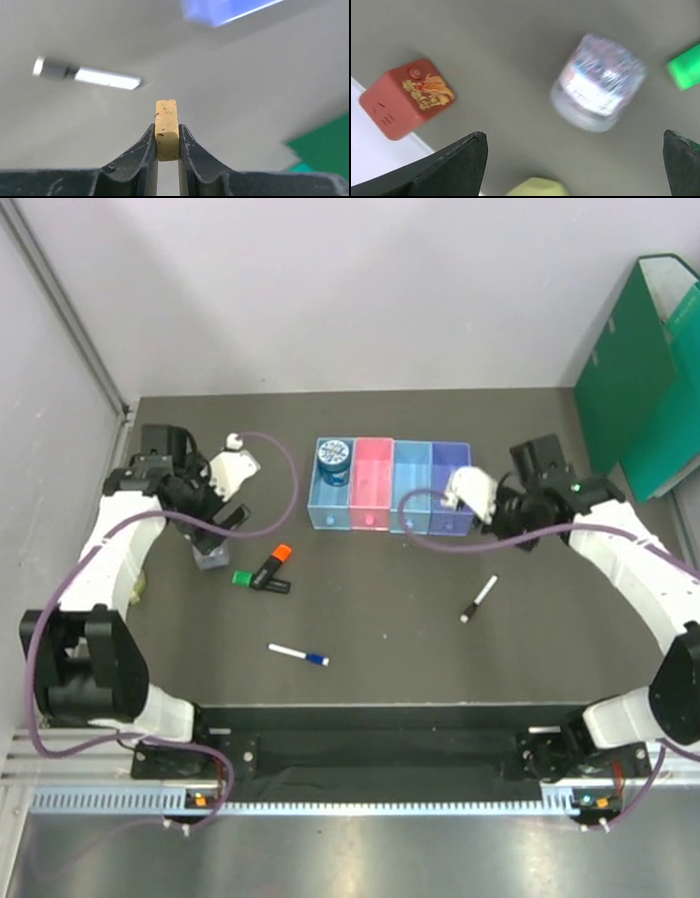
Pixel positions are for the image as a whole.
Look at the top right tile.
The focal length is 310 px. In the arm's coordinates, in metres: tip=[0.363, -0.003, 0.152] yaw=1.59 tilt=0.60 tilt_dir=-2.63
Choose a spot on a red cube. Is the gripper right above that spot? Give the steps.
Red cube: at (406, 97)
Where the gripper would land: (607, 91)
Error right in the image ≈ -0.185 m
Error up in the image ≈ -0.021 m
Image right, in the arm's axes = (cos(yaw), sin(yaw)) = (cos(1.59), sin(1.59)) = (-0.019, 1.000)
Image up, in the arm's axes = (-sin(yaw), cos(yaw)) = (-1.000, -0.019)
Move = error right × image right + error up × image up = -0.185 × (-0.019, 1.000) + (-0.021) × (-1.000, -0.019) = (0.025, -0.185) m
Goal = tip + move = (0.363, -0.003) + (0.025, -0.185) = (0.388, -0.188) m
Distance to move = √(0.025² + (-0.185)²) = 0.187 m
Lined up (within 0.02 m)? 0.187 ≥ 0.02, so no
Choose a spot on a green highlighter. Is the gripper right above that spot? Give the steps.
Green highlighter: at (698, 64)
Where the gripper would land: (607, 91)
Error right in the image ≈ 0.060 m
Error up in the image ≈ 0.015 m
Image right, in the arm's axes = (cos(yaw), sin(yaw)) = (cos(1.59), sin(1.59)) = (-0.019, 1.000)
Image up, in the arm's axes = (-sin(yaw), cos(yaw)) = (-1.000, -0.019)
Move = error right × image right + error up × image up = 0.060 × (-0.019, 1.000) + 0.015 × (-1.000, -0.019) = (-0.016, 0.060) m
Goal = tip + move = (0.363, -0.003) + (-0.016, 0.060) = (0.347, 0.057) m
Distance to move = √((-0.016)² + 0.060²) = 0.062 m
Lined up (within 0.02 m)? 0.062 ≥ 0.02, so no
